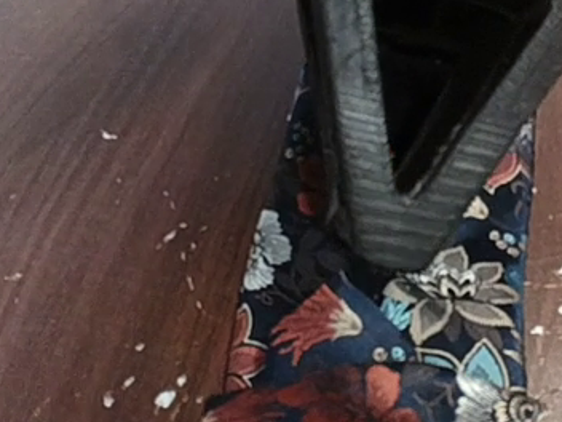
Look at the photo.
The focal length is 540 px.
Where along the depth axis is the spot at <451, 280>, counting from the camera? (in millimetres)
126 millimetres
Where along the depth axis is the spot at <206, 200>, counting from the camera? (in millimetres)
165 millimetres
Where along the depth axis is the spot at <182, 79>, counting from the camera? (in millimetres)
205 millimetres
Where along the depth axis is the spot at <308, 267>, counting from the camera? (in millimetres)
137 millimetres
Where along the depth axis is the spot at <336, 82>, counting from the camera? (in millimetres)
92 millimetres
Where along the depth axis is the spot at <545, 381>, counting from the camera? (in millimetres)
115 millimetres
